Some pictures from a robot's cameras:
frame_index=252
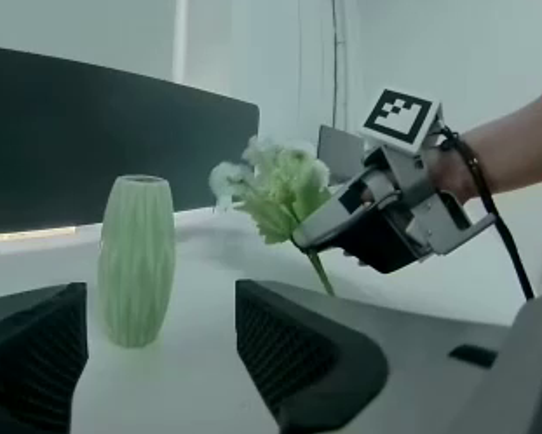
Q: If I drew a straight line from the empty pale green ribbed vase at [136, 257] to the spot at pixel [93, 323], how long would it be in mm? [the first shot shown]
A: 88 millimetres
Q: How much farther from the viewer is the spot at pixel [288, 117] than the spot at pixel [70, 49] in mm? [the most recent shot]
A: 583 millimetres
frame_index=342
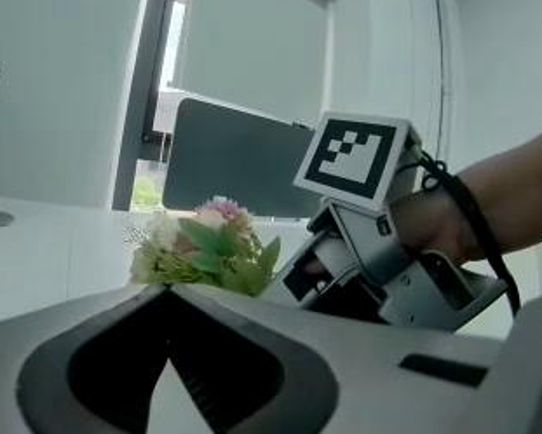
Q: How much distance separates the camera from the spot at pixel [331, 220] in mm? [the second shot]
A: 190 millimetres
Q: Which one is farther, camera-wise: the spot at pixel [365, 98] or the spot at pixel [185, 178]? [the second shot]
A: the spot at pixel [365, 98]
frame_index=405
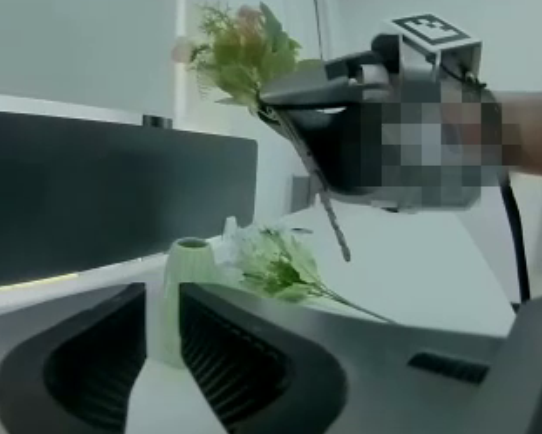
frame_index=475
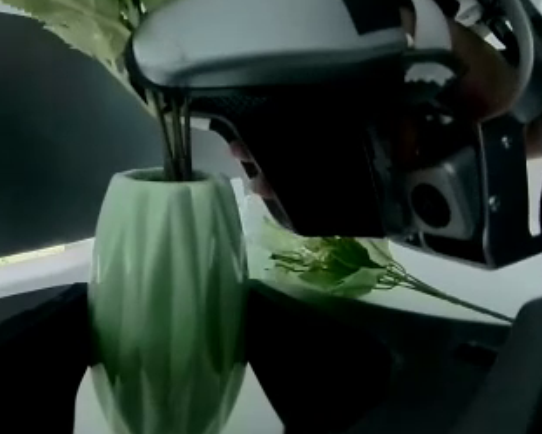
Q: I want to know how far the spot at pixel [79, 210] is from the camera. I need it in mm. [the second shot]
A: 394 millimetres
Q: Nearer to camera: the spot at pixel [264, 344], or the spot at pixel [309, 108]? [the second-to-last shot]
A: the spot at pixel [264, 344]
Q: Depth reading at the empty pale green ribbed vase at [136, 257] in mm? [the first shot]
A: 154 millimetres
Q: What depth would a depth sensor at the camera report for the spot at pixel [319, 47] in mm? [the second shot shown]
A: 1022 millimetres
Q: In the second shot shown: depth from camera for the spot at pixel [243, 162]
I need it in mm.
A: 582 millimetres
